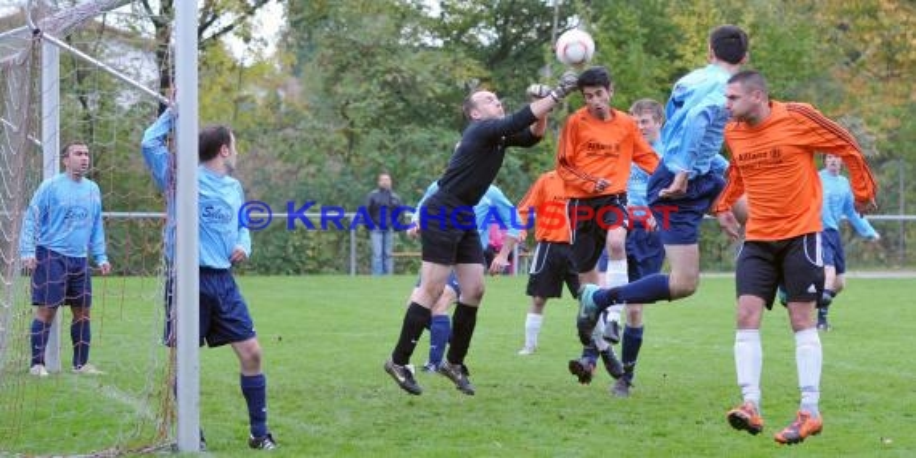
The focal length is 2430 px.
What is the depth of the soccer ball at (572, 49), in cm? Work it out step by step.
Edges: (555, 47), (595, 47)
Physical size ~ 24.7 cm
Size in pixels = 595 - 555 = 40 px
Distance = focal length * physical size / size in pixels = 2430 * 24.7 / 40 = 1500.5 cm
